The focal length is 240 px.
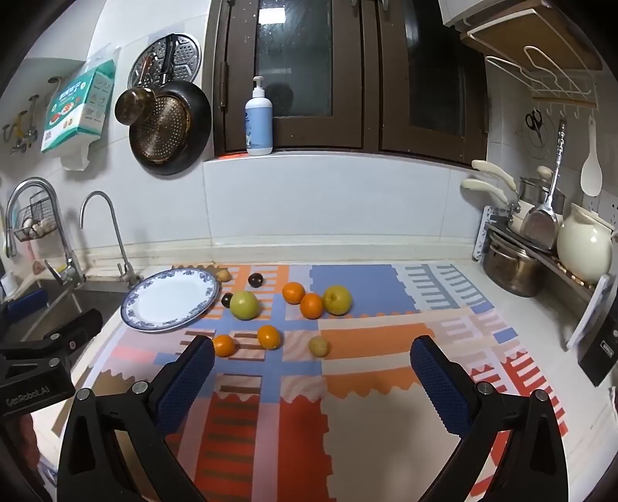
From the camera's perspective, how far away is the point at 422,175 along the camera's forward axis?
48.6cm

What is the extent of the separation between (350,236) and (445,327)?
300mm

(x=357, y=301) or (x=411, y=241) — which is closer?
(x=357, y=301)

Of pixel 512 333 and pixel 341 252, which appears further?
pixel 341 252

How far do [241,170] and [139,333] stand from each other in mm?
384

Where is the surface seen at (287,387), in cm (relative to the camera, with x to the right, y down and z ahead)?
(-3.1, 14.9, 26.4)

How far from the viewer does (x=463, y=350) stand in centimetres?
30.0

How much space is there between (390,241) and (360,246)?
79 millimetres

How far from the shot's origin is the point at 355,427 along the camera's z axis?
0.21 metres

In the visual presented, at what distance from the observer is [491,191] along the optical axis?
17.82 inches

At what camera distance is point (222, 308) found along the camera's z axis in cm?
39.9

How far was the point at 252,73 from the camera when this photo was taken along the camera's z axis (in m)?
0.41

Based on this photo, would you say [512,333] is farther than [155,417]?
Yes

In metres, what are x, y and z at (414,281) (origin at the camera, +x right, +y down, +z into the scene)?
(0.220, 0.033, 0.481)

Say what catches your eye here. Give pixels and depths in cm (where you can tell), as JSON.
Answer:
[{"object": "green apple", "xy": [244, 305], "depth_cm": 36.1}, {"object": "yellow apple", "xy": [337, 300], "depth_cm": 37.1}, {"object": "cream jug", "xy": [583, 247]}]

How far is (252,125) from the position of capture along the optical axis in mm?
428

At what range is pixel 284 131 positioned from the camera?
0.49 m

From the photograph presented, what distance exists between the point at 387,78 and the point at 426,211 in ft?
1.16
